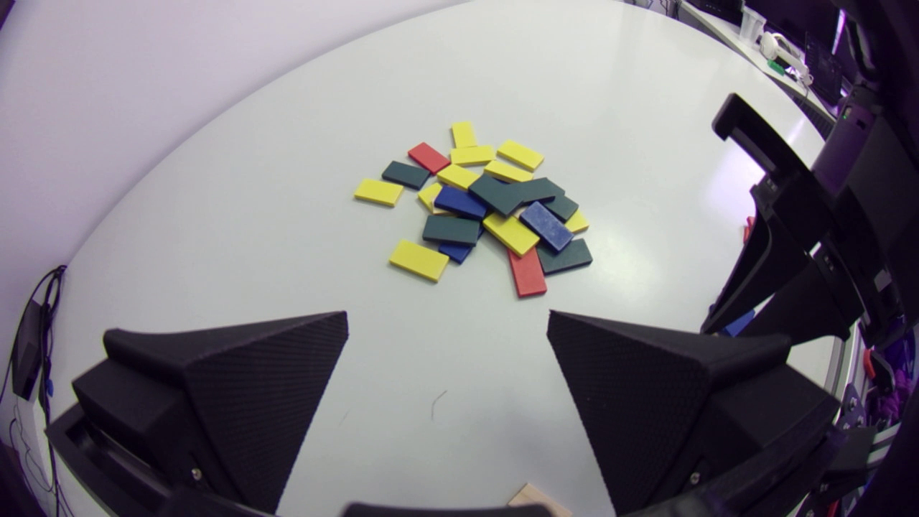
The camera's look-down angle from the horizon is 61 deg.
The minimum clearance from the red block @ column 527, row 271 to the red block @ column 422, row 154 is 10.6 cm.
